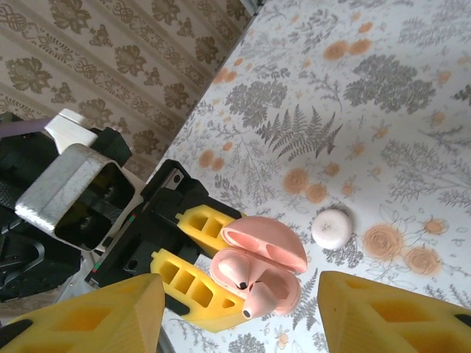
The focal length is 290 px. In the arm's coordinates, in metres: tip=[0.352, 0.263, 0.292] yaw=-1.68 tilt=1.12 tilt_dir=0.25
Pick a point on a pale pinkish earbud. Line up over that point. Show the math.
Pale pinkish earbud: pixel (260, 303)
Going straight down, the gripper lands at: (403, 329)
Gap right in the picture ≈ -0.016 m
Gap up in the picture ≈ 0.000 m
Picture right, in the arm's axes = (cos(yaw), sin(yaw)) = (cos(-1.68), sin(-1.68)) = (-0.109, -0.994)
Picture up, in the arm's axes = (-sin(yaw), cos(yaw)) = (0.994, -0.109)
Move = gap right × picture right + gap up × picture up = -0.016 × (-0.109, -0.994) + 0.000 × (0.994, -0.109) = (0.002, 0.016) m
New position = tip + move = (0.352, 0.263) + (0.002, 0.016) = (0.354, 0.279) m
Distance to move = √(0.002² + 0.016²) = 0.016 m
Lined up before moving (within 0.02 m)? 0.016 < 0.02, so yes
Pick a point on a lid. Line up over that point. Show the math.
Lid: pixel (259, 234)
Going straight down, the gripper lands at: (403, 329)
Gap right in the picture ≈ -0.014 m
Gap up in the picture ≈ 0.031 m
Picture right, in the arm's axes = (cos(yaw), sin(yaw)) = (cos(-1.68), sin(-1.68)) = (-0.109, -0.994)
Picture up, in the arm's axes = (-sin(yaw), cos(yaw)) = (0.994, -0.109)
Move = gap right × picture right + gap up × picture up = -0.014 × (-0.109, -0.994) + 0.031 × (0.994, -0.109) = (0.032, 0.011) m
New position = tip + move = (0.352, 0.263) + (0.032, 0.011) = (0.384, 0.274) m
Distance to move = √(0.032² + 0.011²) = 0.034 m
Lined up before moving (within 0.02 m)? 0.034 ≥ 0.02, so no
